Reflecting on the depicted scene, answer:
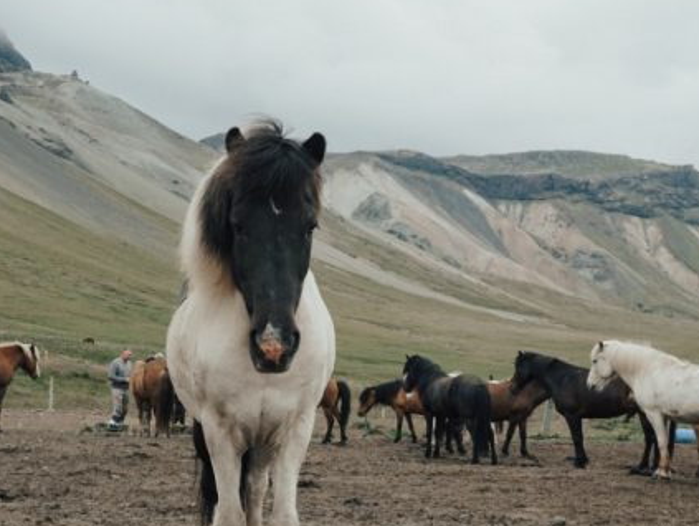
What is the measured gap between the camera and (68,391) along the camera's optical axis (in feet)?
97.2

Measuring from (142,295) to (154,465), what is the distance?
218ft

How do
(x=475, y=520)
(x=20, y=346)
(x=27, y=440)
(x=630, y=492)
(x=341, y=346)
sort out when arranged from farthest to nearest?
(x=341, y=346), (x=20, y=346), (x=27, y=440), (x=630, y=492), (x=475, y=520)

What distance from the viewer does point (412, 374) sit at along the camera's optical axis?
21058mm

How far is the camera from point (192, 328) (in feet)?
18.2

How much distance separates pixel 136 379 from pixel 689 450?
46.2 feet

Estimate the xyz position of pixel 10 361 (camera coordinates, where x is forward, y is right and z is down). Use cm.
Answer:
(1981, -773, 226)

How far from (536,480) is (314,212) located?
10.1 meters

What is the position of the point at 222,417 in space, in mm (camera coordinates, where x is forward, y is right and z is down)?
(5305, -788, 959)

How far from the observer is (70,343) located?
138 feet

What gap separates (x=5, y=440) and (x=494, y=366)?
53.7 metres

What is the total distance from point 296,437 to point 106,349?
3776 centimetres

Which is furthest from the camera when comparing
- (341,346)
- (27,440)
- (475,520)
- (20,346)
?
(341,346)

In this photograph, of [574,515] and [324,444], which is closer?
[574,515]

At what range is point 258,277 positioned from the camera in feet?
16.2

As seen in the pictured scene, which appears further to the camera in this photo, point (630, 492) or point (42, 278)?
point (42, 278)

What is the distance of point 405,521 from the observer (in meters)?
9.78

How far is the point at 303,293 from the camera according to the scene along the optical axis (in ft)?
18.7

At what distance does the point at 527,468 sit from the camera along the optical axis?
16315 mm

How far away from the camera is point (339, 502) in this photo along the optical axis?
11.1 metres

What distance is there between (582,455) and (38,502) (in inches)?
429

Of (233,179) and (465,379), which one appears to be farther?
(465,379)

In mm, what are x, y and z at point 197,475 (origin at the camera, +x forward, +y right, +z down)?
(7102, -1264, 1767)
